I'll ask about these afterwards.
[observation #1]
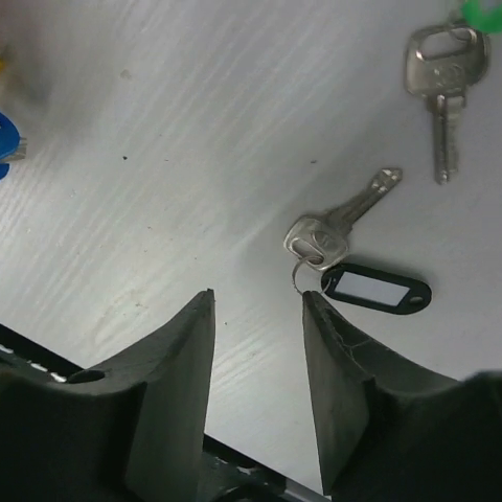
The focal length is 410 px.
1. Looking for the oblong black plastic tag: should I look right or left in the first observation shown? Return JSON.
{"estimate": "right"}
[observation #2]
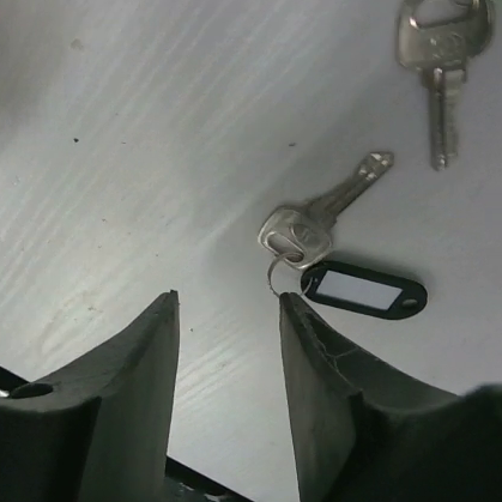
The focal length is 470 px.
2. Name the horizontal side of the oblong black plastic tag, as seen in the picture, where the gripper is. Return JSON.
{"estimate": "left"}
